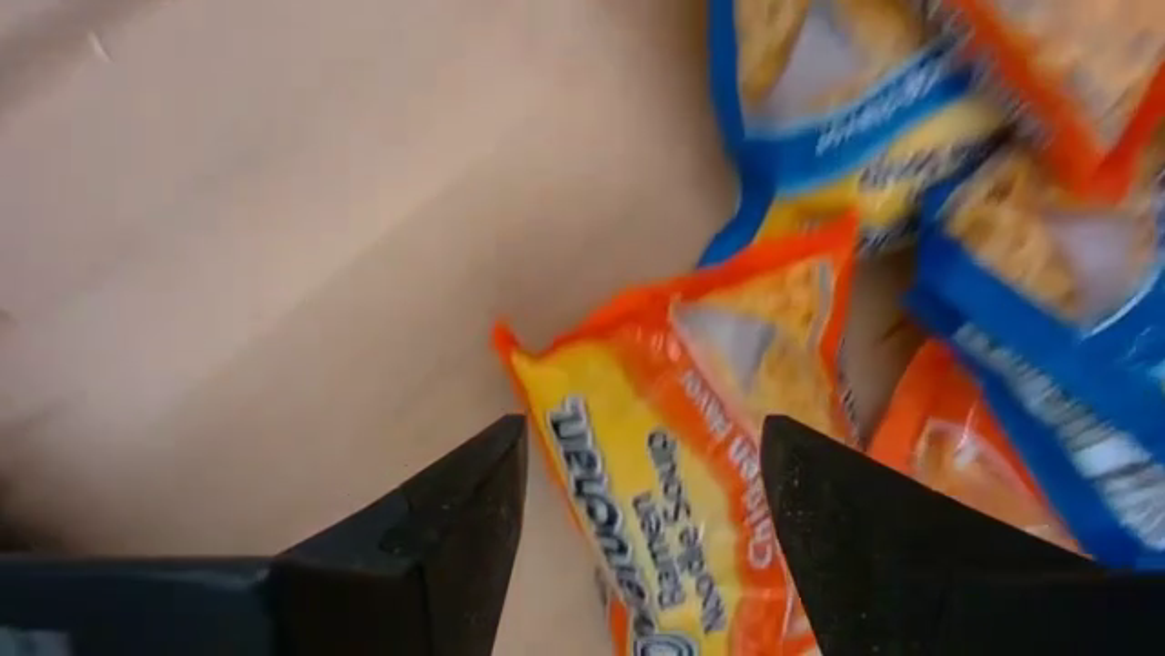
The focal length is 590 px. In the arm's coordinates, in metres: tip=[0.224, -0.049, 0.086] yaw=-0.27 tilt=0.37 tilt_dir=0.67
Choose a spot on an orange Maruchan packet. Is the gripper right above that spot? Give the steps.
Orange Maruchan packet: pixel (705, 354)
Going straight down, the gripper lands at: (574, 387)
Offset right in the image ≈ 0.040 m
Offset up in the image ≈ 0.009 m
Image right, in the arm's axes = (cos(yaw), sin(yaw)) = (cos(-0.27), sin(-0.27)) = (0.964, -0.267)
Image up, in the arm's axes = (-sin(yaw), cos(yaw)) = (0.267, 0.964)
Move = offset right · image right + offset up · image up = 0.040 · (0.964, -0.267) + 0.009 · (0.267, 0.964) = (0.041, -0.002) m
Target = tip + move = (0.224, -0.049) + (0.041, -0.002) = (0.265, -0.051) m
Distance to move = √(0.041² + (-0.002)²) = 0.041 m
Lined up (within 0.02 m)? 0.041 ≥ 0.02, so no
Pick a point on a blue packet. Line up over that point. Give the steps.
Blue packet: pixel (856, 119)
Going straight down, the gripper lands at: (574, 387)
Offset right in the image ≈ 0.081 m
Offset up in the image ≈ 0.077 m
Image right, in the arm's axes = (cos(yaw), sin(yaw)) = (cos(-0.27), sin(-0.27)) = (0.964, -0.267)
Image up, in the arm's axes = (-sin(yaw), cos(yaw)) = (0.267, 0.964)
Move = offset right · image right + offset up · image up = 0.081 · (0.964, -0.267) + 0.077 · (0.267, 0.964) = (0.099, 0.053) m
Target = tip + move = (0.224, -0.049) + (0.099, 0.053) = (0.323, 0.004) m
Distance to move = √(0.099² + 0.053²) = 0.112 m
Lined up before the move (within 0.02 m)? 0.112 ≥ 0.02, so no
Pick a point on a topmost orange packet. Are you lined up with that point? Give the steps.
Topmost orange packet: pixel (1065, 55)
Going straight down, the gripper lands at: (574, 387)
Offset right in the image ≈ 0.127 m
Offset up in the image ≈ 0.090 m
Image right, in the arm's axes = (cos(yaw), sin(yaw)) = (cos(-0.27), sin(-0.27)) = (0.964, -0.267)
Image up, in the arm's axes = (-sin(yaw), cos(yaw)) = (0.267, 0.964)
Move = offset right · image right + offset up · image up = 0.127 · (0.964, -0.267) + 0.090 · (0.267, 0.964) = (0.146, 0.053) m
Target = tip + move = (0.224, -0.049) + (0.146, 0.053) = (0.370, 0.004) m
Distance to move = √(0.146² + 0.053²) = 0.155 m
Lined up (within 0.02 m)? 0.155 ≥ 0.02, so no
